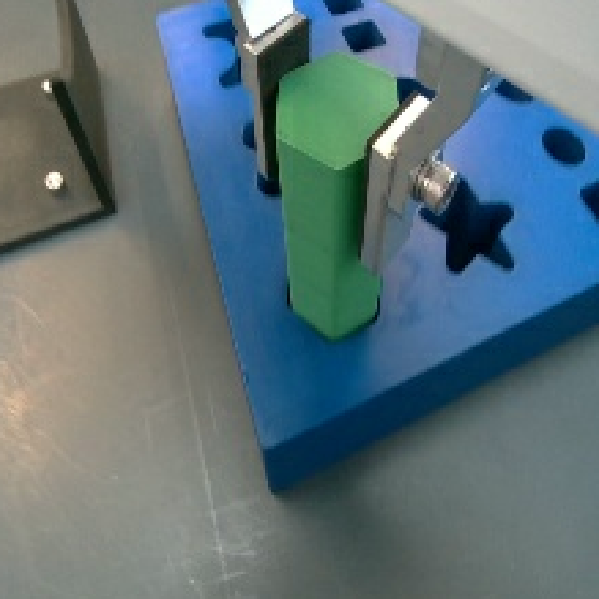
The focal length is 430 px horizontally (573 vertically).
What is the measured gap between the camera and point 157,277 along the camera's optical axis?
0.811 ft

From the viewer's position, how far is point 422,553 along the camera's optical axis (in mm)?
186

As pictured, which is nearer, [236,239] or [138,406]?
[236,239]

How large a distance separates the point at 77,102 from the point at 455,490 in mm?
242

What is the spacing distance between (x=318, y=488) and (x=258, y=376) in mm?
58

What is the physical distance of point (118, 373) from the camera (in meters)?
0.22

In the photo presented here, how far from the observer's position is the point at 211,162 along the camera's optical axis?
0.706 ft

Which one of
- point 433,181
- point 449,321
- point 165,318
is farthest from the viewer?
point 165,318

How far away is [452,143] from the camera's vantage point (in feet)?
0.72

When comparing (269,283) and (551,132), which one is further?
(551,132)

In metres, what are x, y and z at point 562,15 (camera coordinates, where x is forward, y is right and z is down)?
(0.062, 0.040, -0.032)

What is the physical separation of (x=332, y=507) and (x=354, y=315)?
0.237 feet

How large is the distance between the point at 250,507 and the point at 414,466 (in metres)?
0.08

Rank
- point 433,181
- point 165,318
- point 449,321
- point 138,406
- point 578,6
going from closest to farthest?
1. point 578,6
2. point 433,181
3. point 449,321
4. point 138,406
5. point 165,318

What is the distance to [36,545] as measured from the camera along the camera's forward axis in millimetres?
190

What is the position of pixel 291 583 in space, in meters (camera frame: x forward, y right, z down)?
(0.182, -0.003, 0.091)

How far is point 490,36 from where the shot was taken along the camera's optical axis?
71 mm

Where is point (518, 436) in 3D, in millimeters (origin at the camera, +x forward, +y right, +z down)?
(207, 107, 50)

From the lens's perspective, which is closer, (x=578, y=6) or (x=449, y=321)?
(x=578, y=6)

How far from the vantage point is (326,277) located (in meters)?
0.15

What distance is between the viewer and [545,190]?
8.11 inches

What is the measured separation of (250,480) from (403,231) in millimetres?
118

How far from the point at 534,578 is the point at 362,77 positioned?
0.561ft
